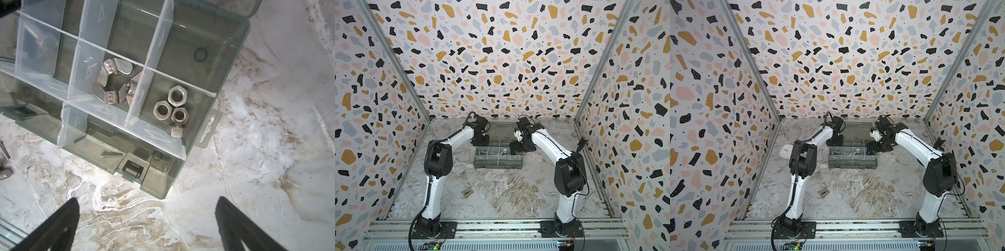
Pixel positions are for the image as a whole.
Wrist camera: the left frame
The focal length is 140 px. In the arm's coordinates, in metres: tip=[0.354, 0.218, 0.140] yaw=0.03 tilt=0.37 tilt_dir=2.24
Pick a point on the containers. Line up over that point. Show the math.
Containers: pixel (89, 64)
Where the gripper would land: (165, 146)
Offset right in the image ≈ -0.090 m
Offset up in the image ≈ 0.104 m
Image right, in the arm's axes = (cos(yaw), sin(yaw)) = (cos(0.03), sin(0.03)) = (1.000, 0.030)
Image up, in the arm's axes = (-sin(yaw), cos(yaw)) = (-0.030, 1.000)
Move = offset right · image right + offset up · image up = -0.090 · (1.000, 0.030) + 0.104 · (-0.030, 1.000) = (-0.093, 0.101) m
Goal = tip + move = (0.354, 0.218) + (-0.093, 0.101) = (0.261, 0.319) m
Length of the move = √((-0.093)² + 0.101²) = 0.137 m
Lined up before moving (within 0.02 m)? 0.137 ≥ 0.02, so no
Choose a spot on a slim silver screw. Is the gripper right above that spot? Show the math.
Slim silver screw: pixel (3, 150)
Where the gripper would land: (165, 146)
Offset right in the image ≈ -0.313 m
Offset up in the image ≈ -0.026 m
Image right, in the arm's axes = (cos(yaw), sin(yaw)) = (cos(0.03), sin(0.03)) = (1.000, 0.030)
Image up, in the arm's axes = (-sin(yaw), cos(yaw)) = (-0.030, 1.000)
Move = offset right · image right + offset up · image up = -0.313 · (1.000, 0.030) + (-0.026) · (-0.030, 1.000) = (-0.312, -0.035) m
Goal = tip + move = (0.354, 0.218) + (-0.312, -0.035) = (0.042, 0.183) m
Length of the move = √((-0.312)² + (-0.035)²) = 0.314 m
Lined up (within 0.02 m)? 0.314 ≥ 0.02, so no
